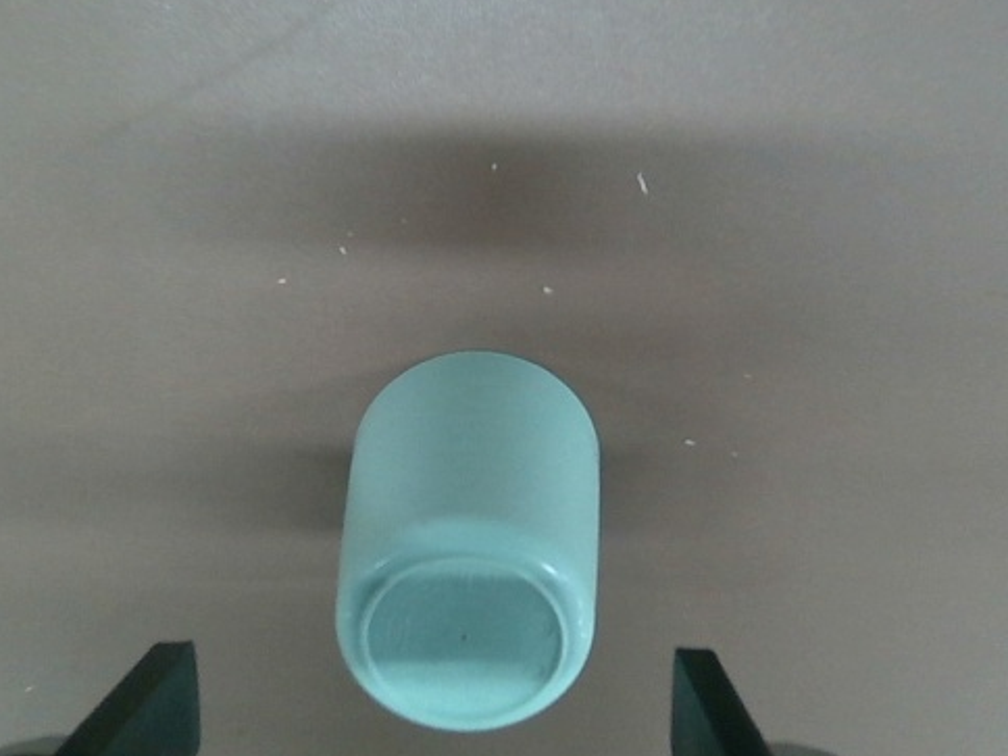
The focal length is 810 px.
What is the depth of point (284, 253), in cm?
22.6
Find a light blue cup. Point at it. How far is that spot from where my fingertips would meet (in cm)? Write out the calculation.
Where the fingertips would meet: at (443, 667), depth ≈ 16.4 cm
Light blue cup: at (471, 521), depth ≈ 16.7 cm
Ahead = object depth - fingertip depth = 16.7 - 16.4 = 0.3 cm
Right of the fingertips ≈ 0.6 cm
Down from the fingertips ≈ -2.9 cm
Distance = √(ahead² + right² + down²) = √(0.3² + 0.6² + (-2.9)²) = 3.0 cm
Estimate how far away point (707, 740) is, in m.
0.122
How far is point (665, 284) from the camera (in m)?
0.229
